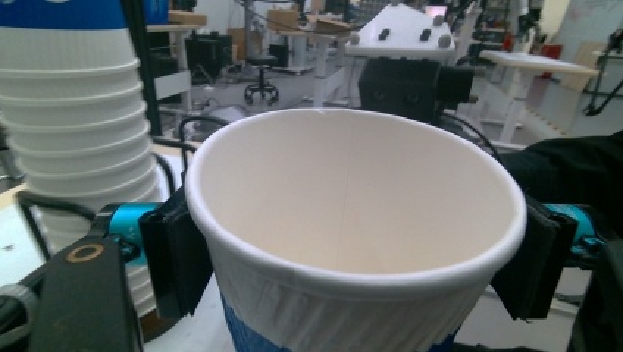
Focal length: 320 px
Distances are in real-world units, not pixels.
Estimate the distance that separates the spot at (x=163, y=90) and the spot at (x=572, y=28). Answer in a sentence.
Going straight from the spot at (x=163, y=90) to the spot at (x=572, y=28) covers 4.28 meters.
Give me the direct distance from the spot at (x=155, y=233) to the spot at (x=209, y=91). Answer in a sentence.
The distance from the spot at (x=155, y=233) to the spot at (x=209, y=91) is 3.59 meters.
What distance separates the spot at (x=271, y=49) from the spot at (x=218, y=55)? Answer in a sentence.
The Euclidean distance from the spot at (x=271, y=49) to the spot at (x=218, y=55) measures 0.64 meters.
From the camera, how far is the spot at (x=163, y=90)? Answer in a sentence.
The depth of the spot at (x=163, y=90) is 2.31 meters.
